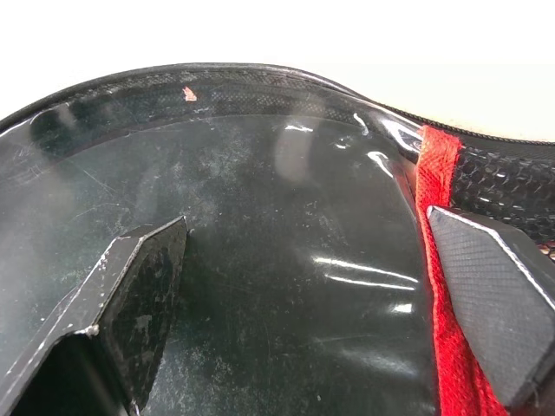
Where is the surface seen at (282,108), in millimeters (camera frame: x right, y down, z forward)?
(1, -35, 119)

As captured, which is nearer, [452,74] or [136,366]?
[136,366]

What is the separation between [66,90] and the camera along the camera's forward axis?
0.12m

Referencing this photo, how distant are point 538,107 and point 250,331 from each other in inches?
5.05

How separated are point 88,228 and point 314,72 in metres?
0.10

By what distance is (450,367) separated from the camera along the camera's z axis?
8.2 cm

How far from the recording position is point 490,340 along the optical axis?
7.1cm

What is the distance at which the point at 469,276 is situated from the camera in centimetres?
7.7

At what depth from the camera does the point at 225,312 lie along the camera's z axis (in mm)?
94

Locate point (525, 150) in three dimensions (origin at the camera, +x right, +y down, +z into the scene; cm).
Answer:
(6.9, -1.7, 9.5)

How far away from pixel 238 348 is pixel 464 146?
8.1 centimetres

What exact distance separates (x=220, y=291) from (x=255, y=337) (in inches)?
0.64

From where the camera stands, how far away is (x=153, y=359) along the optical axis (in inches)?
2.83

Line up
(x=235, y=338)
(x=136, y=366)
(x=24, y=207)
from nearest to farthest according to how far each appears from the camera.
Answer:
(x=136, y=366), (x=235, y=338), (x=24, y=207)

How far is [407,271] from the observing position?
0.10 metres

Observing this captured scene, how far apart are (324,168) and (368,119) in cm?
2.0

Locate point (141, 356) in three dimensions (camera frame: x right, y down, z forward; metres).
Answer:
(-0.027, 0.029, 0.067)

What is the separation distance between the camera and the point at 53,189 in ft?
0.38

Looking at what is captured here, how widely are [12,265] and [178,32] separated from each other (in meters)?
0.11

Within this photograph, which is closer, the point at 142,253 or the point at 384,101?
the point at 142,253

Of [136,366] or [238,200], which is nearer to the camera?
[136,366]

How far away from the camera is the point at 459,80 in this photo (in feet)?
0.43

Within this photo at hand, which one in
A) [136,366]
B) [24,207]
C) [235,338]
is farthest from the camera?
[24,207]
